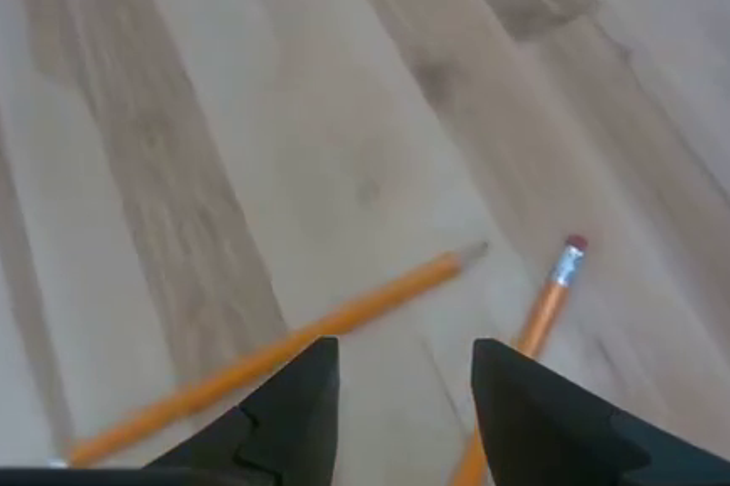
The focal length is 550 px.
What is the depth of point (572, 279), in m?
0.19
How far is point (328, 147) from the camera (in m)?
0.22
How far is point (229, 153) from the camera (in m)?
0.23
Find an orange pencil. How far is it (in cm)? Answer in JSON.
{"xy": [365, 308], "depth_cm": 19.8}
